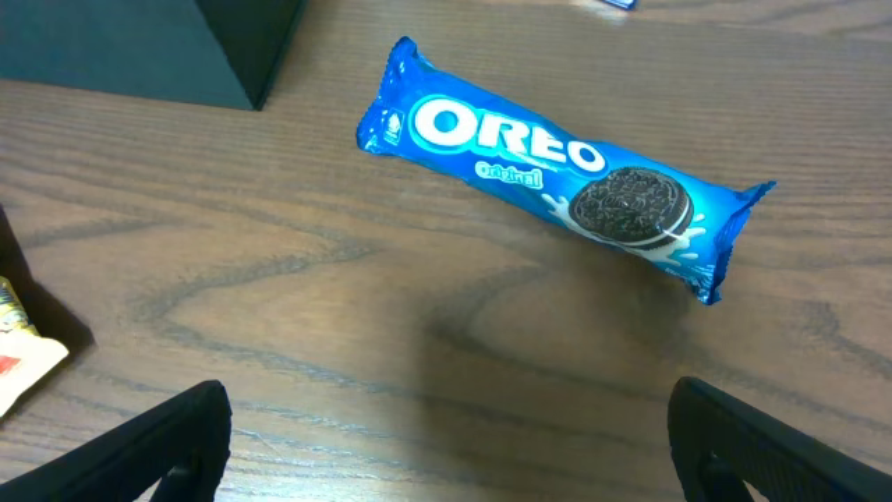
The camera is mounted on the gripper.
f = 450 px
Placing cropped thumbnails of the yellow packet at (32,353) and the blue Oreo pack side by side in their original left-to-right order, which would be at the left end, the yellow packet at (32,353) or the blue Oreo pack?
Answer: the yellow packet
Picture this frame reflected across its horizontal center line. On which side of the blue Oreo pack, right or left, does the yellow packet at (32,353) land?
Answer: left
